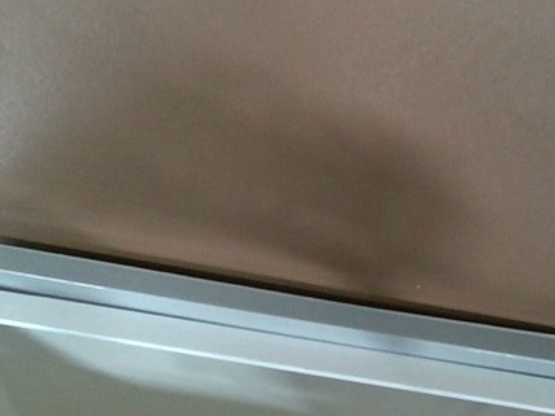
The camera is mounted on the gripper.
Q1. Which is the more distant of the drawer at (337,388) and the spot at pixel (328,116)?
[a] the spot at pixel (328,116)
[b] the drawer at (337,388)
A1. b

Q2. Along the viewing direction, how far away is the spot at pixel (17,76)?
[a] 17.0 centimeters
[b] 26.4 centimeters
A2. a

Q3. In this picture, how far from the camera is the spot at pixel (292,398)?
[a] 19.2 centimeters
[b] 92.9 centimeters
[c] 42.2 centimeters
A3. a

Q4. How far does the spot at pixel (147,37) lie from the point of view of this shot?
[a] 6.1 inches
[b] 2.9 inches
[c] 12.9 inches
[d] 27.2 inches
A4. a

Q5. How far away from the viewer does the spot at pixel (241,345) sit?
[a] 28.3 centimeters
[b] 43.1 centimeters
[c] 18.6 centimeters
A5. c

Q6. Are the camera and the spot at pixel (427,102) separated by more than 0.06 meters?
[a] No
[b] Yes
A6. b

